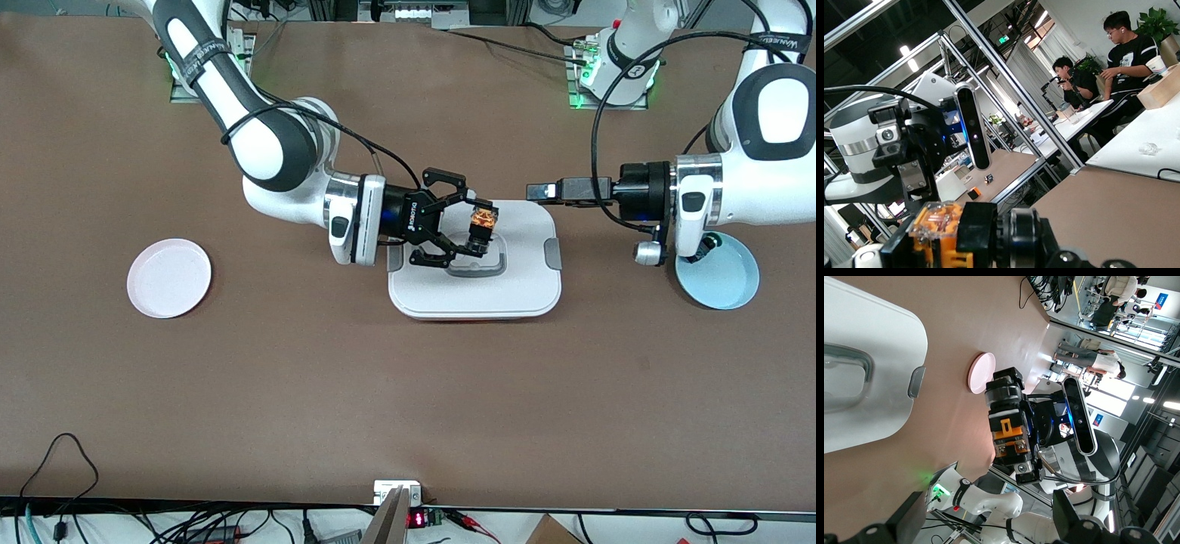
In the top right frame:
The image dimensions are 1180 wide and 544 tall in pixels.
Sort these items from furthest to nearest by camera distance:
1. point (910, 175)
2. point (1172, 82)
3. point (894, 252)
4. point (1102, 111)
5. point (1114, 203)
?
point (1102, 111)
point (1172, 82)
point (1114, 203)
point (910, 175)
point (894, 252)

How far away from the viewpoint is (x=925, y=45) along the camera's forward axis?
1.897 meters

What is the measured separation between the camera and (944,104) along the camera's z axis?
11.54 inches

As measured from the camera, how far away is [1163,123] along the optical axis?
1063 millimetres

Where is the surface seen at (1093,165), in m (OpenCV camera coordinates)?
(0.409, 0.139, 1.178)

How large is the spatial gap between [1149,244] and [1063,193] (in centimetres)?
55.4

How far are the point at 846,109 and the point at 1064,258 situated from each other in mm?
298

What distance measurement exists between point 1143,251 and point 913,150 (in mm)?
579

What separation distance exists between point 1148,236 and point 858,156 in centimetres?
63.6

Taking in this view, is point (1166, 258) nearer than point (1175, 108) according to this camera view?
Yes

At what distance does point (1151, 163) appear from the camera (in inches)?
34.36

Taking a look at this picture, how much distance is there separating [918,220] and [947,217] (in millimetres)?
16

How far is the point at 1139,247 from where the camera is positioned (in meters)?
0.606

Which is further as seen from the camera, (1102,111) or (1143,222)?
(1102,111)

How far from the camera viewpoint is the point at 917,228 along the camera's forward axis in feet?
0.438

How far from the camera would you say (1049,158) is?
6.119ft

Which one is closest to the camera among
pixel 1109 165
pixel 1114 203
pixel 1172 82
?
pixel 1114 203

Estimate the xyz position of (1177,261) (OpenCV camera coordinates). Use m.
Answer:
(0.342, 0.249, 0.516)

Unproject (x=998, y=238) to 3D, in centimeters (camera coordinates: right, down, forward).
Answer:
(-0.2, 5.3, 13.3)

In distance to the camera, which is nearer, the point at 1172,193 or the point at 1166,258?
the point at 1166,258

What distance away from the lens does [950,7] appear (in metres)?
1.156

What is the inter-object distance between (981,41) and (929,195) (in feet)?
3.275

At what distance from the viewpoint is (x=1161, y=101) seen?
3.974ft
